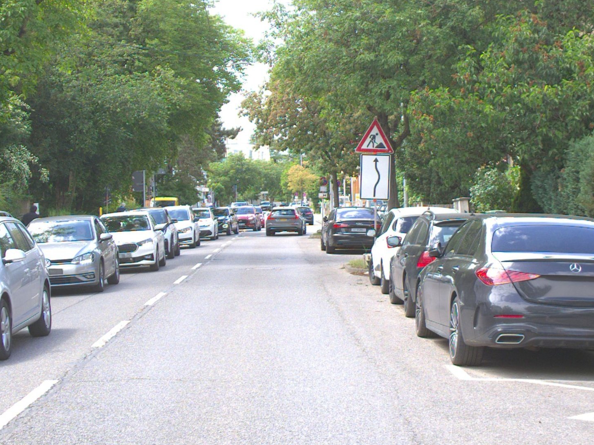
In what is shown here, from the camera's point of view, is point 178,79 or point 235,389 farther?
point 178,79

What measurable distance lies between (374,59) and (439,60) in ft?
6.16

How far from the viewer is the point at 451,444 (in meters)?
9.14

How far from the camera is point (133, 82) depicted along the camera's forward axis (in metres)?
65.5

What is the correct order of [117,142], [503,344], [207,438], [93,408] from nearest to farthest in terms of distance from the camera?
[207,438], [93,408], [503,344], [117,142]

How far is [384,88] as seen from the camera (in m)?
28.9

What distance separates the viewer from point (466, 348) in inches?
514

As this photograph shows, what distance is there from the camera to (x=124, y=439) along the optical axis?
914cm

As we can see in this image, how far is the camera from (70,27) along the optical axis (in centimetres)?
3900

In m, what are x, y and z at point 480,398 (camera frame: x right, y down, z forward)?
(1.45, 1.39, 11.23)

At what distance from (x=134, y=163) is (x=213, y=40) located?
8.53m

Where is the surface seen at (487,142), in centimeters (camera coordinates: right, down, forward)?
(356, -150, 2643)

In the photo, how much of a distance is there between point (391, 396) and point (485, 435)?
5.91 feet

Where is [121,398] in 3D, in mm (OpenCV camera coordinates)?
(-1390, 1386, 11130)

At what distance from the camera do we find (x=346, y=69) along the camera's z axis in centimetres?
2969

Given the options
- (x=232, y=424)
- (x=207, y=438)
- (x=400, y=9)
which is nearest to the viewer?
(x=207, y=438)

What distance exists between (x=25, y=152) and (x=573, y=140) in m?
34.5

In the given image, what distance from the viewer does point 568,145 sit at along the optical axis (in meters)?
25.6

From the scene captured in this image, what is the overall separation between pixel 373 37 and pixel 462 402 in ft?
60.9

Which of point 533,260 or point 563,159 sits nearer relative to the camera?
point 533,260

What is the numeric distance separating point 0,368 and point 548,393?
17.1 ft

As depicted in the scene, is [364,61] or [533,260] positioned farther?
[364,61]

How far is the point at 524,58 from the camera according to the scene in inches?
1026
